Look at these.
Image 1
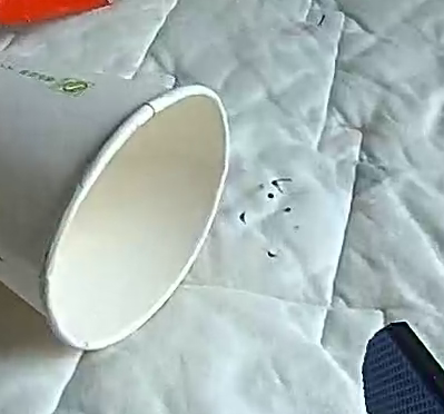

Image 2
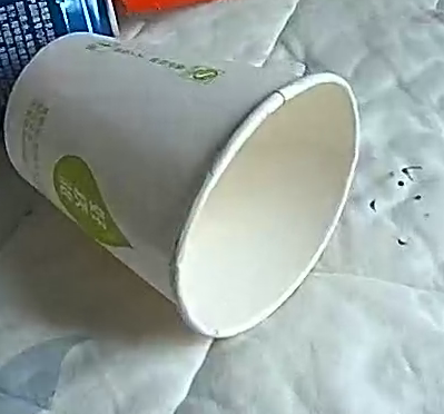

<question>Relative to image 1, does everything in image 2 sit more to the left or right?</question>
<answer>right</answer>
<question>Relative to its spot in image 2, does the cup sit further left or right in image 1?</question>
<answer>left</answer>
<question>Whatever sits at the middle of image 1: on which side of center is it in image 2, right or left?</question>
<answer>right</answer>
